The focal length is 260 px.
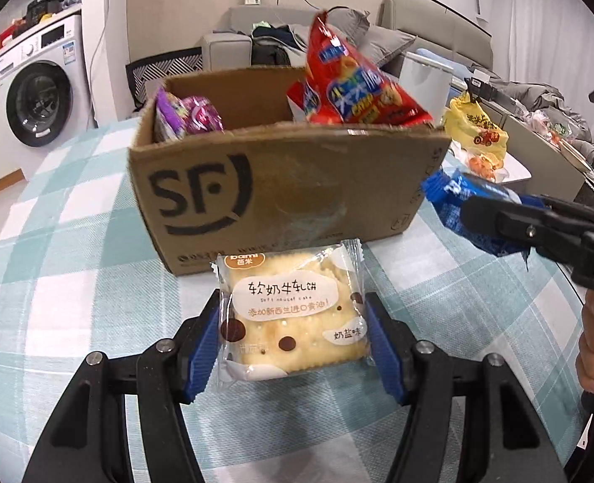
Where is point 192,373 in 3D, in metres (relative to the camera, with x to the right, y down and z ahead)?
(-0.032, 0.042, 0.068)

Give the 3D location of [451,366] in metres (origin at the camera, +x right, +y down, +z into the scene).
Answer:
(0.048, 0.039, 0.063)

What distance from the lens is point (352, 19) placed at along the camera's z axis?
3.698ft

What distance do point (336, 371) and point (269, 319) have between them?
7.2 cm

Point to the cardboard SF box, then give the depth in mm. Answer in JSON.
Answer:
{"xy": [285, 192], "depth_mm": 151}

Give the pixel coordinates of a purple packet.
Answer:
(189,116)

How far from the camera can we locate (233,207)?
0.489ft

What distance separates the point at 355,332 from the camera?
11.2cm

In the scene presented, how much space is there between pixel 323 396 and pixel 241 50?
3.969 ft

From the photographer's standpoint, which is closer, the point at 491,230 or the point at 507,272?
the point at 491,230

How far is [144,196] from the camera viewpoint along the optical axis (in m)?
0.12

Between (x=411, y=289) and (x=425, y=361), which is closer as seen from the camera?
(x=425, y=361)

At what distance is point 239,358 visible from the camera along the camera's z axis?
102mm

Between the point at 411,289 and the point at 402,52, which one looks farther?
the point at 402,52

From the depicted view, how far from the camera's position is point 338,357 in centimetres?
10.6

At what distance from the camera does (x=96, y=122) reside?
0.98 meters

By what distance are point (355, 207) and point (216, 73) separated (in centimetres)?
19.6

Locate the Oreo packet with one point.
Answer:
(454, 206)

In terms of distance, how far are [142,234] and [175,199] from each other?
0.11 meters

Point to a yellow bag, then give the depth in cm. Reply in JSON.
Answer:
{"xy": [475, 129], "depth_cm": 62.8}

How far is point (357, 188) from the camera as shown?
166 mm
